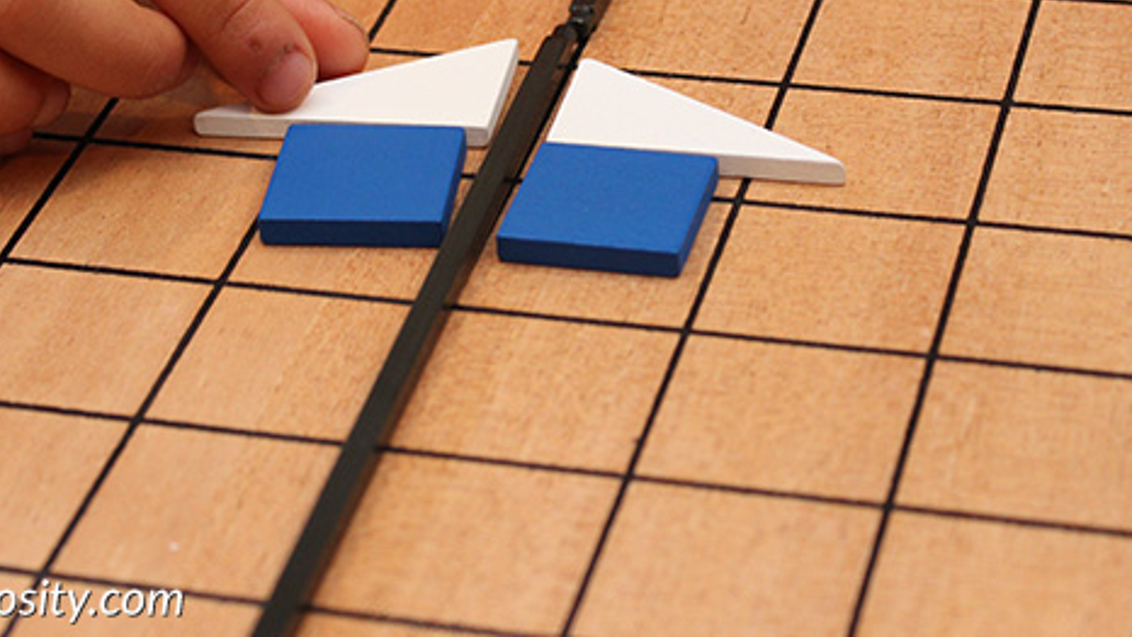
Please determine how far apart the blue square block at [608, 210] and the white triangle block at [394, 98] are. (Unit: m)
~0.045 m
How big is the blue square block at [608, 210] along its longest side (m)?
~0.030 m
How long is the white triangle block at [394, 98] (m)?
~0.049 m
